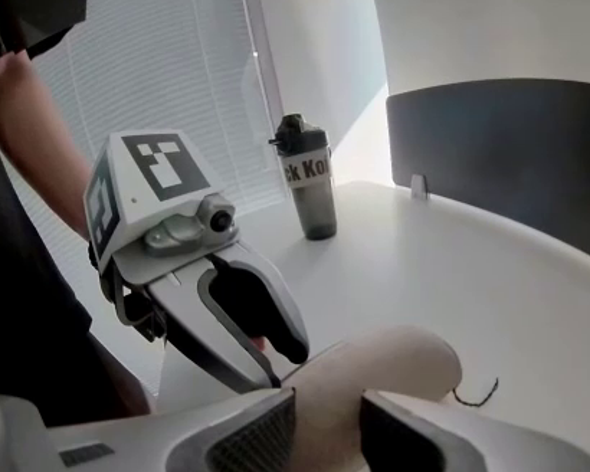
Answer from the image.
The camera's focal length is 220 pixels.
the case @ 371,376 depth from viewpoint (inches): 3.8
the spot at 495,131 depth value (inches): 10.5
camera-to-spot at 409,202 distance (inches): 19.4
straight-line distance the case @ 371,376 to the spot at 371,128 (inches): 33.9
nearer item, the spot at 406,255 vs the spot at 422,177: spot at 406,255
